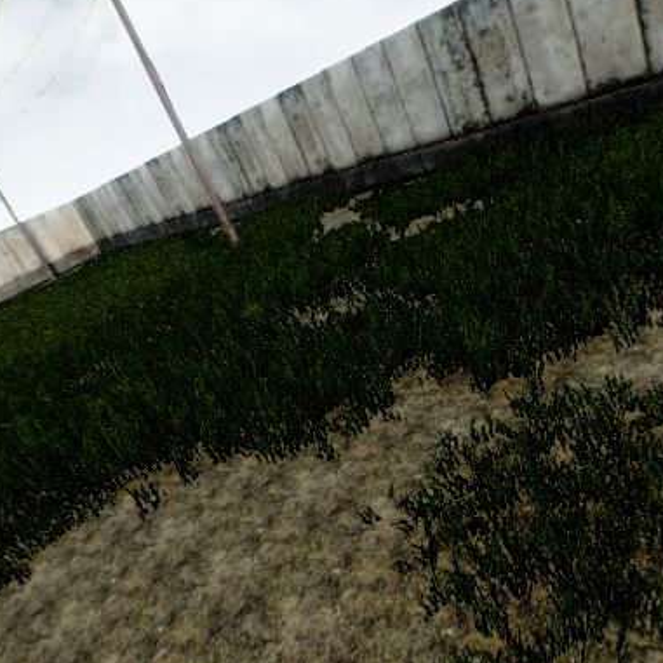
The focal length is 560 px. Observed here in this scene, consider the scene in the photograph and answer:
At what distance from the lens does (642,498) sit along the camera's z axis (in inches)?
131

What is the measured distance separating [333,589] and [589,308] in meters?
3.37

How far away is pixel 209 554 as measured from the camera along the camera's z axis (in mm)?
4736

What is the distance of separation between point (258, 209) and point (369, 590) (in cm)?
1844

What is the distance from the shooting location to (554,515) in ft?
11.4

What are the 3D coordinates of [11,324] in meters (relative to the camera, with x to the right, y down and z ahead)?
(-11.61, -0.28, 20.70)

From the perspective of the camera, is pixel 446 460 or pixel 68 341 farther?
pixel 68 341

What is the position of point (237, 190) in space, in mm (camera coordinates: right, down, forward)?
(-3788, -5753, 22697)

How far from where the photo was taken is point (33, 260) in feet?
114

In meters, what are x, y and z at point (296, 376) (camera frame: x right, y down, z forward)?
(-0.39, 0.51, 6.42)

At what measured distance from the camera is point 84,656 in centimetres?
428

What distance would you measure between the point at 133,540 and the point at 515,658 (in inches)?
149

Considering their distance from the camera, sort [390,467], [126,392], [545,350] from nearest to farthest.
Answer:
1. [390,467]
2. [545,350]
3. [126,392]

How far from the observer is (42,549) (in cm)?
597

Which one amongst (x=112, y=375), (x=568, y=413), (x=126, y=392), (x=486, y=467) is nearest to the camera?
(x=486, y=467)

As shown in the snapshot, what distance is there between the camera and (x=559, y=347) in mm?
5285

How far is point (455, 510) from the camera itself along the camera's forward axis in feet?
13.1

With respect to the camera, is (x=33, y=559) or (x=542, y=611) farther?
(x=33, y=559)

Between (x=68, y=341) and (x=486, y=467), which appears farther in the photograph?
(x=68, y=341)

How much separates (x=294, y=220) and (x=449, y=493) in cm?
1259

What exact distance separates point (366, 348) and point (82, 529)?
357cm

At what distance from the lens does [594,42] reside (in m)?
11.1

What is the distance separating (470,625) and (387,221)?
9.75 m
